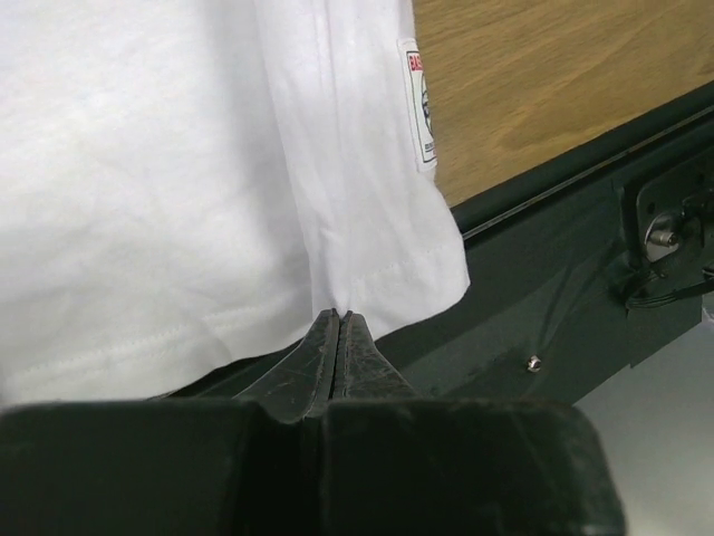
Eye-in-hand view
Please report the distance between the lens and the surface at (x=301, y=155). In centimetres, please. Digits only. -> 14.9
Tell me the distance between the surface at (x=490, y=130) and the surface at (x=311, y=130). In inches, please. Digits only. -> 3.4
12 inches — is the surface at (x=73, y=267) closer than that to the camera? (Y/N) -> Y
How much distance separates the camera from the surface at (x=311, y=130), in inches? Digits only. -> 5.7
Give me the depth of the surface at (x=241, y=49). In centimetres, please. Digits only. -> 14.2
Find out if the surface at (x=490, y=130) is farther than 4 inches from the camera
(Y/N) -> Y
